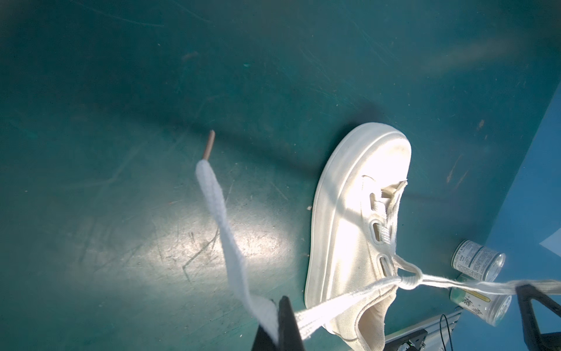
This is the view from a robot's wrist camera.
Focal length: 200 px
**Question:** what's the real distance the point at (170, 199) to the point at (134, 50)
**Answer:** 10.2 centimeters.

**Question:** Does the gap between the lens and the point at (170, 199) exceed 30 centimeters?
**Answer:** No.

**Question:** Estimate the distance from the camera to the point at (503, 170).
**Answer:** 45.8 centimeters.

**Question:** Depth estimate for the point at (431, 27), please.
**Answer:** 23.9 centimeters.

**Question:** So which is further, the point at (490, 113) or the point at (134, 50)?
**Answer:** The point at (490, 113).

